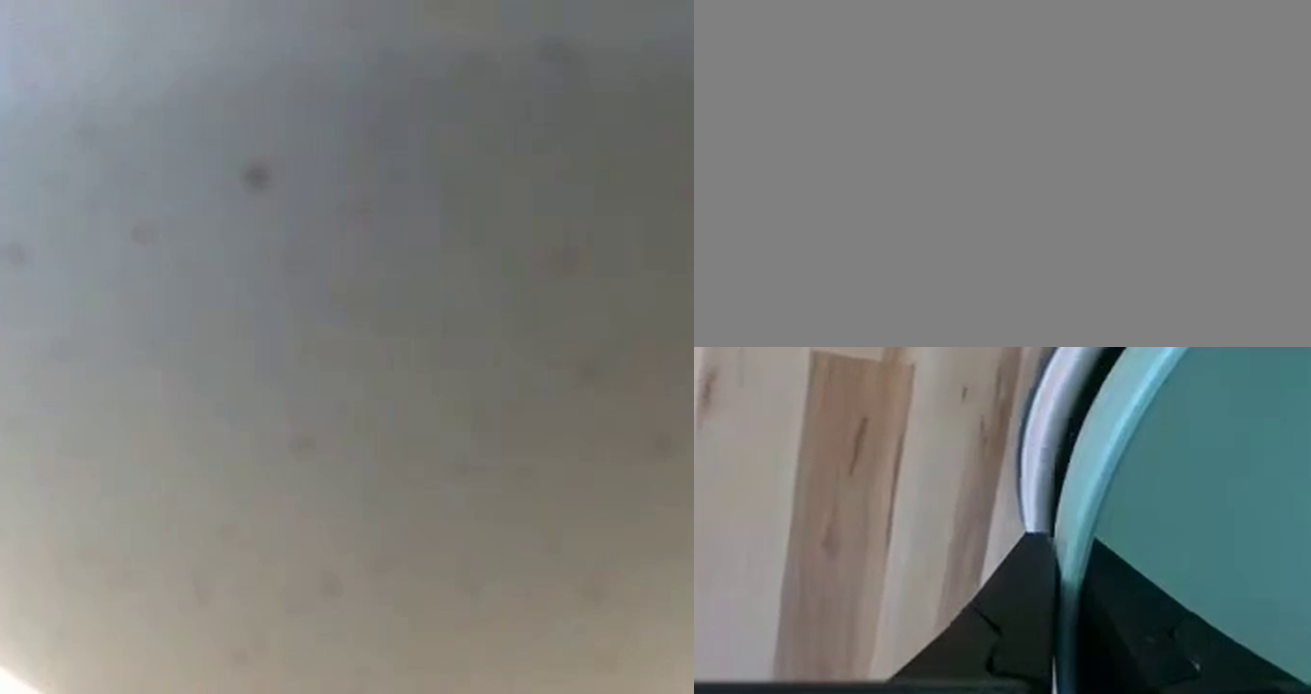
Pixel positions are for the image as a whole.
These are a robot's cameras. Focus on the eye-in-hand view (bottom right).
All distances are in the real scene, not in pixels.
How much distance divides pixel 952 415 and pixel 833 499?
65 mm

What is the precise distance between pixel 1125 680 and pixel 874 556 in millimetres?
221

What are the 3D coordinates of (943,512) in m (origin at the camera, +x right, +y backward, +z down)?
(-0.027, -0.277, -0.004)

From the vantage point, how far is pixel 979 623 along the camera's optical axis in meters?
0.073

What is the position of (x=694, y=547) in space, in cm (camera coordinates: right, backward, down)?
(-13.6, -27.1, 1.1)

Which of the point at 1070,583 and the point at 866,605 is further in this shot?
the point at 866,605

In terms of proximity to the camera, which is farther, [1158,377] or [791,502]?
[791,502]

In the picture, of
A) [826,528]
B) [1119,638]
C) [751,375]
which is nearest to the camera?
[1119,638]

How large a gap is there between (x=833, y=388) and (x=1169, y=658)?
8.79 inches

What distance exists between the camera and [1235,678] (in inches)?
2.44

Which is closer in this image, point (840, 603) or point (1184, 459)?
point (1184, 459)

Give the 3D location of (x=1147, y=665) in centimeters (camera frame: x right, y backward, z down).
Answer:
(1.5, -6.6, 1.5)

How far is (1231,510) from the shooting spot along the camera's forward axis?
0.122 m

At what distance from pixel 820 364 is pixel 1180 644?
0.736 ft

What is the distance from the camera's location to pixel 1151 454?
0.109 meters

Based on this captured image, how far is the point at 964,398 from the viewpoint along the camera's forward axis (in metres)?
0.263

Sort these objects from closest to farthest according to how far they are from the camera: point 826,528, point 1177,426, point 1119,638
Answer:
point 1119,638 < point 1177,426 < point 826,528

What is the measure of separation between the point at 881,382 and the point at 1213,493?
0.177m

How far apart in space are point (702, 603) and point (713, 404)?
0.091 metres

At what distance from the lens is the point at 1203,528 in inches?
4.78

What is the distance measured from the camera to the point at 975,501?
0.277 m

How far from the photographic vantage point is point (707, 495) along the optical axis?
265mm

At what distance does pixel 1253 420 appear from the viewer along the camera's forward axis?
0.114 metres
